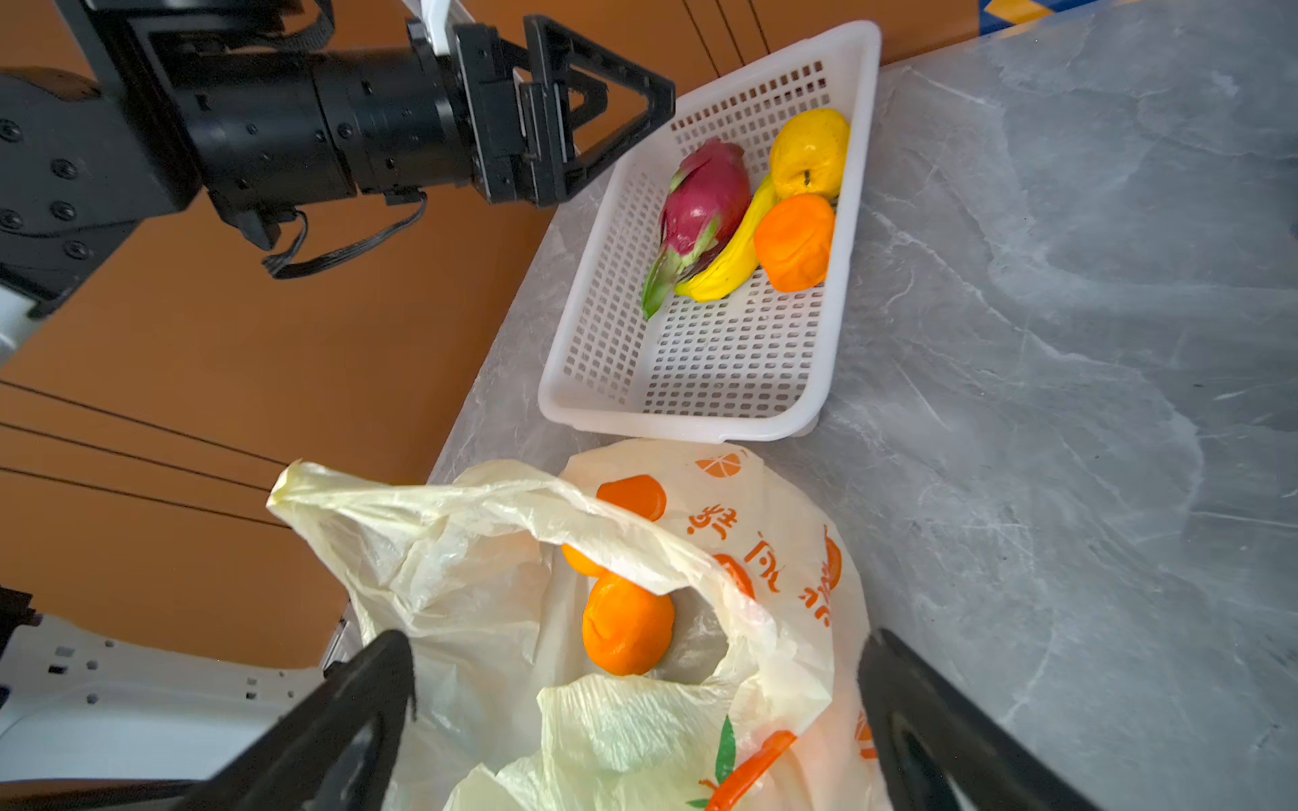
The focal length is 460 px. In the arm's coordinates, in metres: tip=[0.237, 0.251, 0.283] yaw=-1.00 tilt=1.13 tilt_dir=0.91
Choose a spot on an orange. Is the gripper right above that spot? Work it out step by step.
Orange: pixel (629, 618)
Going straight down, the gripper lands at: (835, 672)
Error right in the image ≈ -0.156 m
Error up in the image ≈ 0.040 m
Image right, in the arm's axes = (cos(yaw), sin(yaw)) = (cos(-1.00), sin(-1.00)) = (0.540, -0.841)
Image up, in the arm's axes = (-sin(yaw), cos(yaw)) = (0.841, 0.540)
Move = error right * image right + error up * image up = -0.156 * (0.540, -0.841) + 0.040 * (0.841, 0.540) = (-0.051, 0.153) m
Goal = tip + move = (0.237, 0.251) + (-0.051, 0.153) = (0.186, 0.404) m
Length of the move = sqrt((-0.051)^2 + 0.153^2) = 0.161 m
Lined up (within 0.02 m)? 0.161 >= 0.02, so no
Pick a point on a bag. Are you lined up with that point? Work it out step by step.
Bag: pixel (764, 660)
Going straight down, the gripper lands at: (835, 672)
Error right in the image ≈ -0.029 m
Error up in the image ≈ 0.005 m
Image right, in the arm's axes = (cos(yaw), sin(yaw)) = (cos(-1.00), sin(-1.00)) = (0.540, -0.841)
Image up, in the arm's axes = (-sin(yaw), cos(yaw)) = (0.841, 0.540)
Move = error right * image right + error up * image up = -0.029 * (0.540, -0.841) + 0.005 * (0.841, 0.540) = (-0.011, 0.027) m
Goal = tip + move = (0.237, 0.251) + (-0.011, 0.027) = (0.226, 0.278) m
Length of the move = sqrt((-0.011)^2 + 0.027^2) = 0.029 m
Lined up (within 0.02 m)? 0.029 >= 0.02, so no
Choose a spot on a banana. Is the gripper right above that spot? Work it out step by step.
Banana: pixel (710, 285)
Going straight down, the gripper lands at: (835, 672)
Error right in the image ≈ -0.066 m
Error up in the image ≈ 0.319 m
Image right, in the arm's axes = (cos(yaw), sin(yaw)) = (cos(-1.00), sin(-1.00)) = (0.540, -0.841)
Image up, in the arm's axes = (-sin(yaw), cos(yaw)) = (0.841, 0.540)
Move = error right * image right + error up * image up = -0.066 * (0.540, -0.841) + 0.319 * (0.841, 0.540) = (0.233, 0.228) m
Goal = tip + move = (0.237, 0.251) + (0.233, 0.228) = (0.470, 0.479) m
Length of the move = sqrt(0.233^2 + 0.228^2) = 0.326 m
Lined up (within 0.02 m)? 0.326 >= 0.02, so no
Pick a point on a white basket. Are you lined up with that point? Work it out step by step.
White basket: pixel (718, 373)
Going straight down, the gripper lands at: (835, 672)
Error right in the image ≈ -0.079 m
Error up in the image ≈ 0.240 m
Image right, in the arm's axes = (cos(yaw), sin(yaw)) = (cos(-1.00), sin(-1.00)) = (0.540, -0.841)
Image up, in the arm's axes = (-sin(yaw), cos(yaw)) = (0.841, 0.540)
Move = error right * image right + error up * image up = -0.079 * (0.540, -0.841) + 0.240 * (0.841, 0.540) = (0.159, 0.196) m
Goal = tip + move = (0.237, 0.251) + (0.159, 0.196) = (0.396, 0.447) m
Length of the move = sqrt(0.159^2 + 0.196^2) = 0.252 m
Lined up (within 0.02 m)? 0.252 >= 0.02, so no
